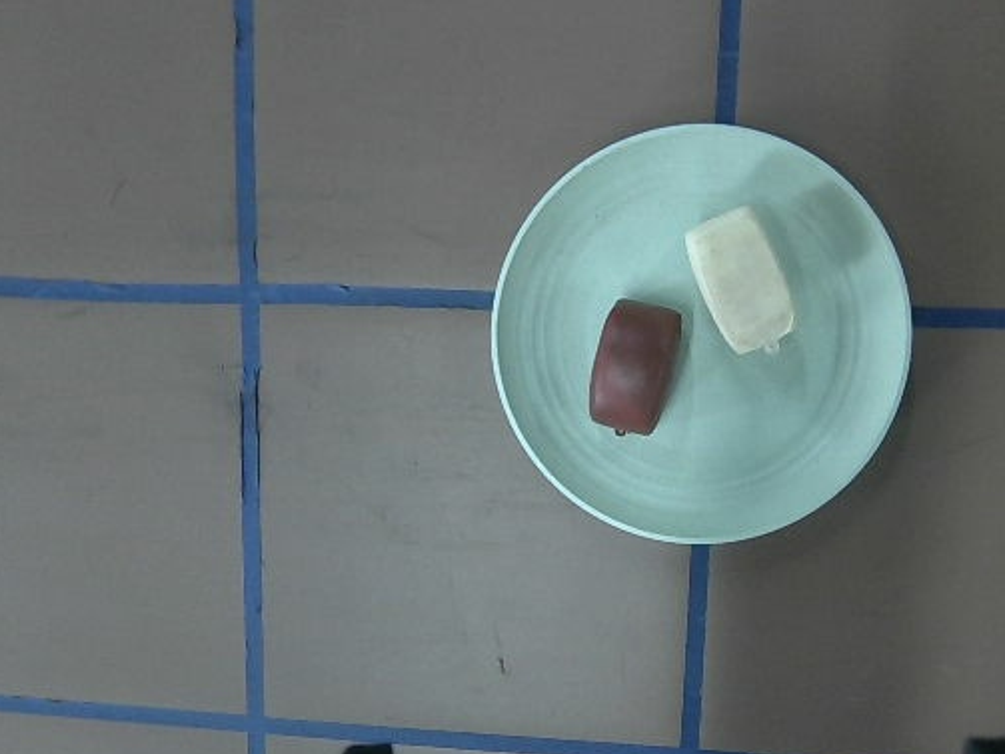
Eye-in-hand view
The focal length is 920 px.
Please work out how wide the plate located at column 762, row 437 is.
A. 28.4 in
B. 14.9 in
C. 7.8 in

C

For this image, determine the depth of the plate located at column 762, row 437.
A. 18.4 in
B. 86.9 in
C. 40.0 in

A

